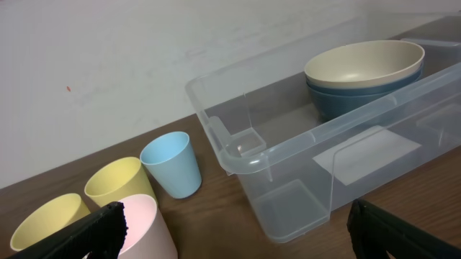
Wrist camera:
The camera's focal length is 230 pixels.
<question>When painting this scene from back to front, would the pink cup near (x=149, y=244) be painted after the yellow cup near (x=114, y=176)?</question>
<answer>yes</answer>
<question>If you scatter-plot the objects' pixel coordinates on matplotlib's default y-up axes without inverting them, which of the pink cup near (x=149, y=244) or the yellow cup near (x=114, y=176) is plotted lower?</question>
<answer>the yellow cup</answer>
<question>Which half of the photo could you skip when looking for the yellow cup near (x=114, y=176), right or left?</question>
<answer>right</answer>
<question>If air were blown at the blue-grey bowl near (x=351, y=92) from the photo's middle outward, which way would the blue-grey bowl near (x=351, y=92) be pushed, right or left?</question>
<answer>right</answer>
